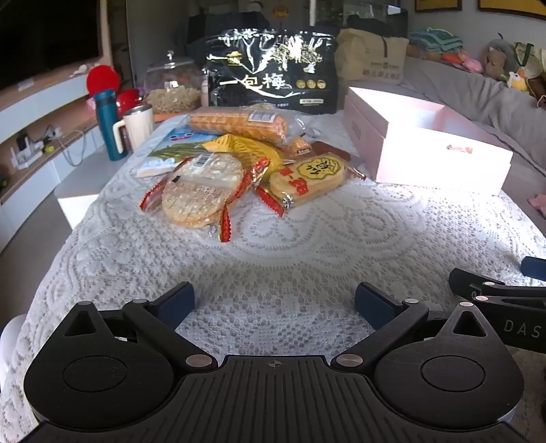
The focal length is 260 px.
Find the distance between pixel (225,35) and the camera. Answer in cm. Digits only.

33.2

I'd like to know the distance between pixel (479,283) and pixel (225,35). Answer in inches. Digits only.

18.1

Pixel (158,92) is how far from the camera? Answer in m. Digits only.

0.901

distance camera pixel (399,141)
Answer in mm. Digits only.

221

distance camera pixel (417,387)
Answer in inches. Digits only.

1.7

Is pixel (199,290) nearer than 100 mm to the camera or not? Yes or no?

no

